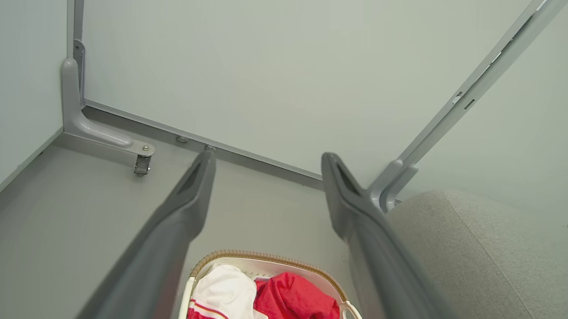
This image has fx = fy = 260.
| closer: pixel [206, 308] or the basket at [265, 257] | Pixel [206, 308]. |
| depth at pixel [100, 222] | 524 millimetres. |
| pixel [279, 292] depth estimate | 473 millimetres. |
| pixel [545, 258] depth value | 513 millimetres. |
